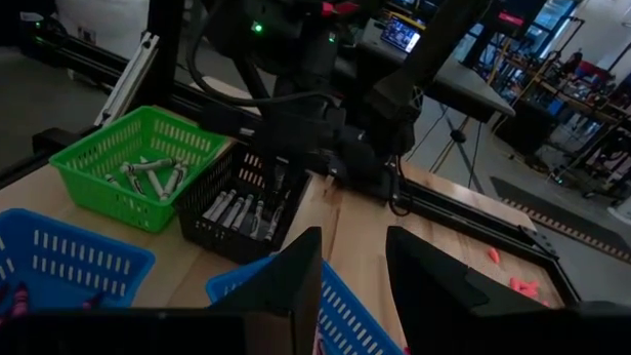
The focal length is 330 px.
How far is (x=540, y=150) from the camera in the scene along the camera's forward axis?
3891 mm

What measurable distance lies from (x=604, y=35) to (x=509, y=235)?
488.8cm

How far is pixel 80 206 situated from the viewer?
0.340m

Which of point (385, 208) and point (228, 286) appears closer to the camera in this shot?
point (228, 286)

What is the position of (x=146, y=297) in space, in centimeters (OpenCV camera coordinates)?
(-14.8, 10.5, 29.2)

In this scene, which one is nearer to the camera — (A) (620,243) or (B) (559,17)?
(A) (620,243)

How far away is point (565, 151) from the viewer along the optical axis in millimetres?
3795

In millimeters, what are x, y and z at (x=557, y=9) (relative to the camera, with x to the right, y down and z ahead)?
(2986, -2064, 4006)

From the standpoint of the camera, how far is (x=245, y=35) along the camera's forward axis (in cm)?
28.5

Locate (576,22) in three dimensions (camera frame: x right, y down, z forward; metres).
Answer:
(3.193, -1.900, 3.973)

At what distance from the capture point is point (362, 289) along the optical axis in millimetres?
386

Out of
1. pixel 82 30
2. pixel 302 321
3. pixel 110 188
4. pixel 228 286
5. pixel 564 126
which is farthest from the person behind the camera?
pixel 564 126

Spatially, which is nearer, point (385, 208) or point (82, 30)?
point (385, 208)

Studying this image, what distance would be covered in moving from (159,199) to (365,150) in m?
0.305

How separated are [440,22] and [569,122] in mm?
4363

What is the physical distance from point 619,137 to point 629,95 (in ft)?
1.425

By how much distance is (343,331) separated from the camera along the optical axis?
305mm

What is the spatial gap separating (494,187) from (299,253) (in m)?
3.331

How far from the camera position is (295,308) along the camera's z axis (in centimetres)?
6.3

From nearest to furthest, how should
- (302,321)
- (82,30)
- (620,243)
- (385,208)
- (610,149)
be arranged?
(302,321), (385,208), (82,30), (620,243), (610,149)

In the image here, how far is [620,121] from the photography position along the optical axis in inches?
132.06

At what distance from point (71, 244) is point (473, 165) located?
3.442 m

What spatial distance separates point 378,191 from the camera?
537 millimetres
